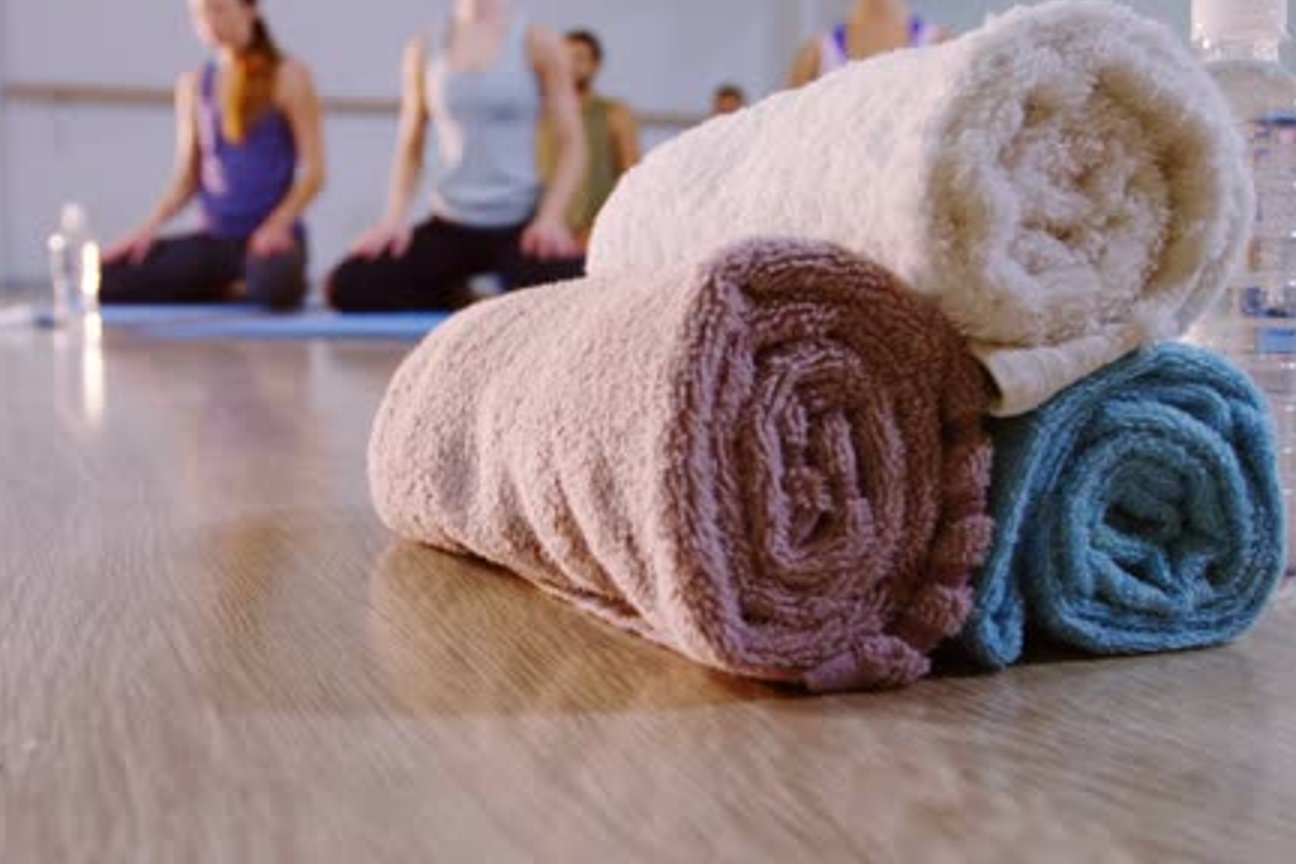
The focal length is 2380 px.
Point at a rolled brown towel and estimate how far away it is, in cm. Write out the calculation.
Position in the image: (712, 457)
Edges: (382, 409), (982, 499)
Size in pixels = √((982 - 382)² + (499 - 409)²) = 607 px
Real size ≈ 20.9 cm
Distance from the camera = focal length × real size / size in pixels = 2380 × 20.9 / 607 = 81.9 cm
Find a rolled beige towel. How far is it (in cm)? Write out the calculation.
Position in the image: (982, 187)
Edges: (622, 181), (1252, 193)
Size in pixels = √((1252 - 622)² + (193 - 181)²) = 630 px
Real size ≈ 22.1 cm
Distance from the camera = focal length × real size / size in pixels = 2380 × 22.1 / 630 = 83.5 cm
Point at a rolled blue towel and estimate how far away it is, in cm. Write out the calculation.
Position in the image: (1132, 514)
Edges: (979, 661), (1258, 394)
Size in pixels = √((1258 - 979)² + (661 - 394)²) = 386 px
Real size ≈ 13.9 cm
Distance from the camera = focal length × real size / size in pixels = 2380 × 13.9 / 386 = 85.7 cm
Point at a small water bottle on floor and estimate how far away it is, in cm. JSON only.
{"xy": [1282, 232], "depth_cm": 95.1}
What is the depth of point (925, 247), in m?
0.81
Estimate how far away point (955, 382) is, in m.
0.83
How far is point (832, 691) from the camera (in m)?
0.82
